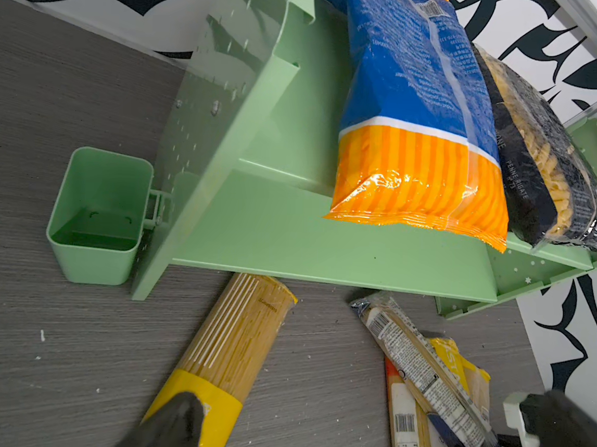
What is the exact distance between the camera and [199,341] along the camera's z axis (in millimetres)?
407

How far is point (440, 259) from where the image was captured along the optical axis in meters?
0.487

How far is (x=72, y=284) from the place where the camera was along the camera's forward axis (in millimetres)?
398

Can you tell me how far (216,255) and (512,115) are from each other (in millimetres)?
327

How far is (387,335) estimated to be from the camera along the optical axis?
49.0 cm

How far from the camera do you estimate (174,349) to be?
413 mm

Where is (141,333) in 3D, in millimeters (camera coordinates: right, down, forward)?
(-157, 107, 406)

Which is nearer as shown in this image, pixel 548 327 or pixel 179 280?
pixel 179 280

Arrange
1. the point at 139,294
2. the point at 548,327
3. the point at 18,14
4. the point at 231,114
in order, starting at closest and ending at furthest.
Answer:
the point at 231,114, the point at 139,294, the point at 18,14, the point at 548,327

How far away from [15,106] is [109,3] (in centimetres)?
19.1

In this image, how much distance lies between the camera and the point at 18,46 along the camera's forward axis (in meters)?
0.469

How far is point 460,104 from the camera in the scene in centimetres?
23.9

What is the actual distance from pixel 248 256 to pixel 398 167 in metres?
0.191

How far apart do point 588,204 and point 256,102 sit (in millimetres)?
358

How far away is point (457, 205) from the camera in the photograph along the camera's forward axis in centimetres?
23.5

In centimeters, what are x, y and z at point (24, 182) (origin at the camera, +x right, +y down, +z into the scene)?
(-27.1, -4.0, 41.6)

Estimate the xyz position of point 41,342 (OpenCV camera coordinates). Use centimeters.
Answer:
(-22.5, 10.0, 36.9)

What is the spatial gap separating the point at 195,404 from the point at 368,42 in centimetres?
19.6

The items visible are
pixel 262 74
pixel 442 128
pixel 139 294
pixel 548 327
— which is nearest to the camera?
pixel 262 74

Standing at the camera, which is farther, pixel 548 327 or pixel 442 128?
pixel 548 327

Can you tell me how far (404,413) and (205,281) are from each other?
31.7 centimetres

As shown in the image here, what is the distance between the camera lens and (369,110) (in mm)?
206

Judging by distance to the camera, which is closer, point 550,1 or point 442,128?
point 442,128
